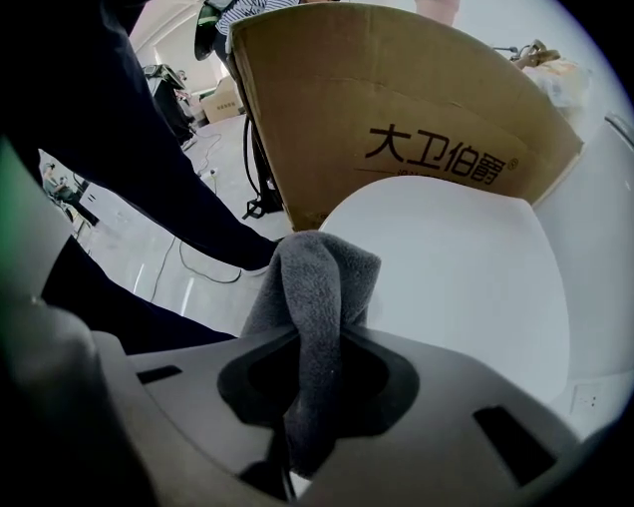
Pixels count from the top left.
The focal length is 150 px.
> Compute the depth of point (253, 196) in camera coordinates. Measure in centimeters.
roughly 77.6 centimeters
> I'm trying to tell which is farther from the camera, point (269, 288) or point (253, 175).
point (253, 175)
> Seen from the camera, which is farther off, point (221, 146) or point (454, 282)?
point (221, 146)
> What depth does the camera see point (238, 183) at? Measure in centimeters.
roughly 84.2 centimeters
